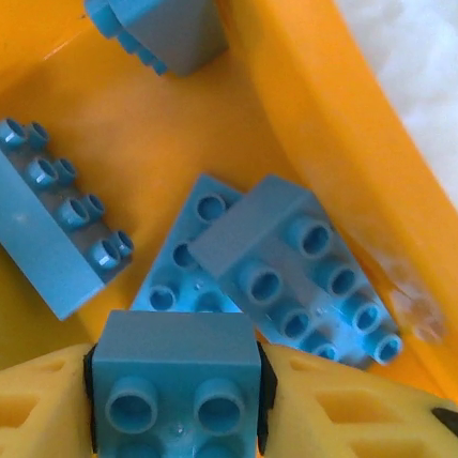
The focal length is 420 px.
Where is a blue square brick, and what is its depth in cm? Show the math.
Position in the image: (177, 377)
Edge pixels: (93, 384), (259, 384)
Size in the image = 259 − 93 = 166 px
True size ≈ 3.1 cm
Distance from the camera = focal length × true size ÷ size in the image = 420 × 3.1 ÷ 166 = 7.8 cm
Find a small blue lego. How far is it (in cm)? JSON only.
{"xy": [48, 225], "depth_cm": 12.6}
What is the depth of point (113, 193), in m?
0.15
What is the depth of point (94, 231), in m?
0.14
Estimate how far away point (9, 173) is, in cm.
12.5
